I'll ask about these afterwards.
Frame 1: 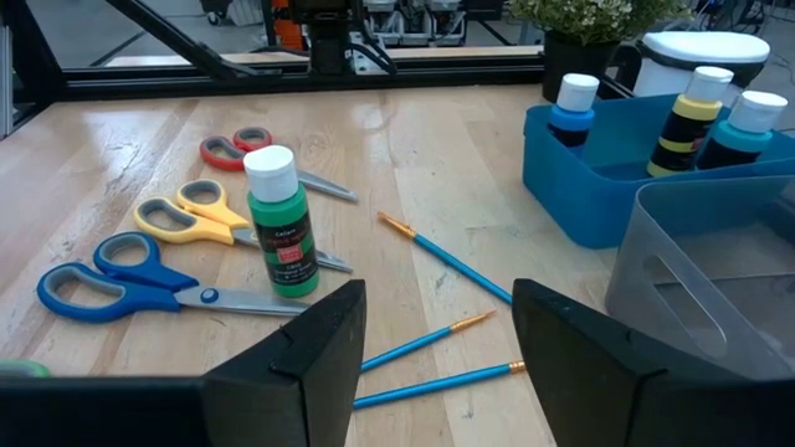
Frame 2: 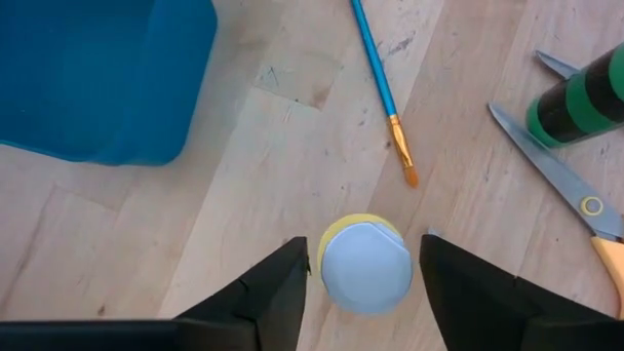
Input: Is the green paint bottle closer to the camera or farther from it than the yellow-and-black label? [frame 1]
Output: closer
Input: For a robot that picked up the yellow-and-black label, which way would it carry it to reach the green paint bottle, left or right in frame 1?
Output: left
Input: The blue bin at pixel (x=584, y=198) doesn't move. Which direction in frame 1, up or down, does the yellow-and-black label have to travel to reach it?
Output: down
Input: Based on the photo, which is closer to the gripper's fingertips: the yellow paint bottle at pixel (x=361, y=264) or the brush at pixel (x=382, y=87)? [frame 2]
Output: the yellow paint bottle
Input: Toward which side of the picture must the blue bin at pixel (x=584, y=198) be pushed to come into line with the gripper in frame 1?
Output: left
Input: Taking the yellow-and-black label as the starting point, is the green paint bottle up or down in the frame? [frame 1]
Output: down
